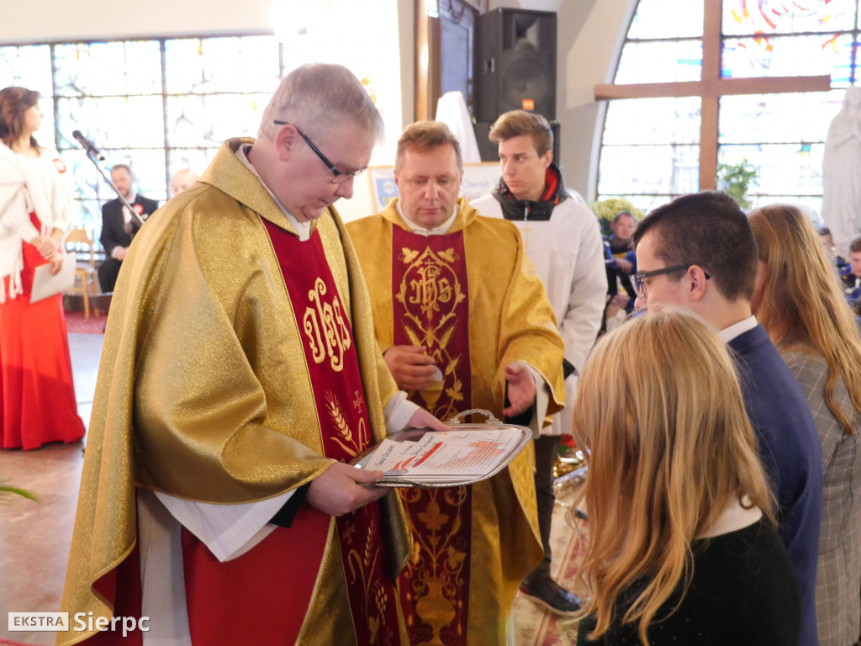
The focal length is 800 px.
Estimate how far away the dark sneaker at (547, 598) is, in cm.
317.0
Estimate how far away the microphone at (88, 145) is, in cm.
433.6
